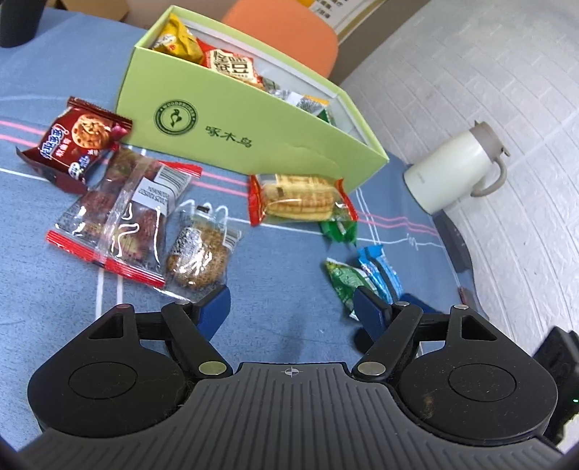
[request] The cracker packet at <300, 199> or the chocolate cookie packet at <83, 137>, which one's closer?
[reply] The chocolate cookie packet.
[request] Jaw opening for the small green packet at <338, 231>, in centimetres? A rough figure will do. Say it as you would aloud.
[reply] Two centimetres.
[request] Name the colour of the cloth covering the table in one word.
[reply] Blue
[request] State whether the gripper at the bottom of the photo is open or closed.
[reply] The gripper is open, with a gap between its two black fingers.
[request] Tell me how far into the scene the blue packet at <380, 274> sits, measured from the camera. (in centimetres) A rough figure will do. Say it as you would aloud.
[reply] Twenty-eight centimetres.
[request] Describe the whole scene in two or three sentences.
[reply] A black gripper is over a table covered with a striped cloth, where several snack packets are scattered. A light green box holding more packets sits at the back, and a cream-coloured jug stands to its right. A white brick-patterned wall is visible on the right side.
